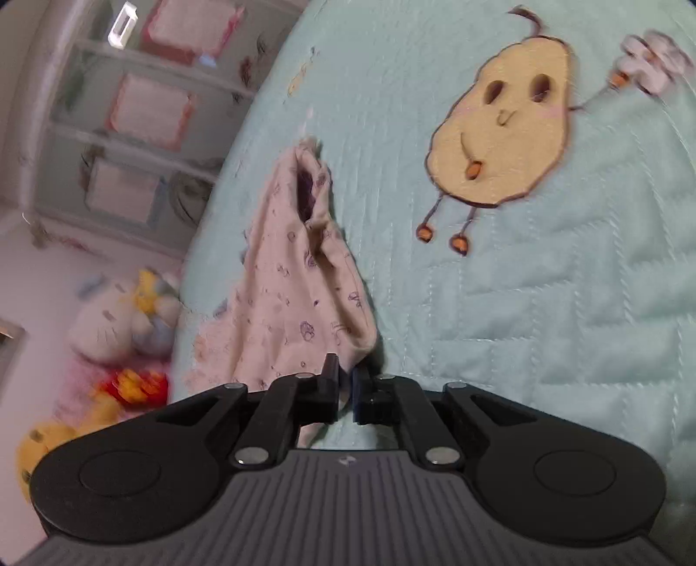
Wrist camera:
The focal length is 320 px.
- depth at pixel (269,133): 62 centimetres
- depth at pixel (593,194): 8 centimetres
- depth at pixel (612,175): 7 centimetres
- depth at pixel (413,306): 14 centimetres
